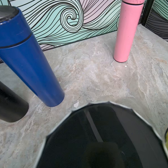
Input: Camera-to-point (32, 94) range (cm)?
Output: Around 35.4 cm.
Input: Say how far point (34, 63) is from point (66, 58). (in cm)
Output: Around 25.2 cm.
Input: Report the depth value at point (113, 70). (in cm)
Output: Around 36.9 cm.
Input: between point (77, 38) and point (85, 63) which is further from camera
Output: Point (77, 38).
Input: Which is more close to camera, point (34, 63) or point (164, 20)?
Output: Point (34, 63).
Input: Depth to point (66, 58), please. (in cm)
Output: Around 44.0 cm.
